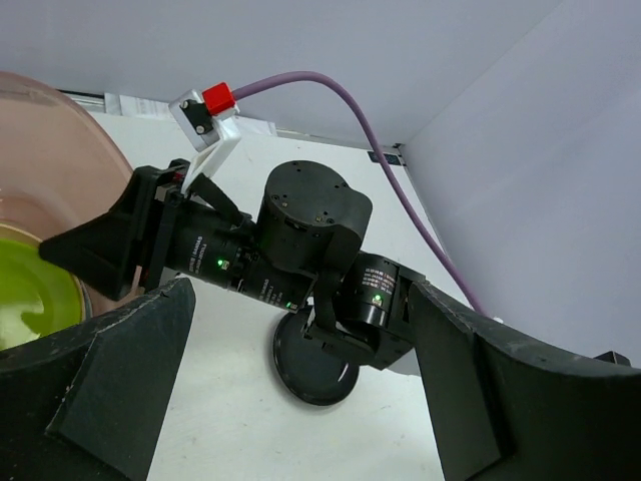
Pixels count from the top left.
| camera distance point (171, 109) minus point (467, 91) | -0.65m |
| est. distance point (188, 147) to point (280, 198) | 0.49m |
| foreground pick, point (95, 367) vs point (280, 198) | point (95, 367) |
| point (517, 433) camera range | 0.07m |
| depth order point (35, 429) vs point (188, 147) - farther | point (188, 147) |
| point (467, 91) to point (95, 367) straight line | 1.00m |
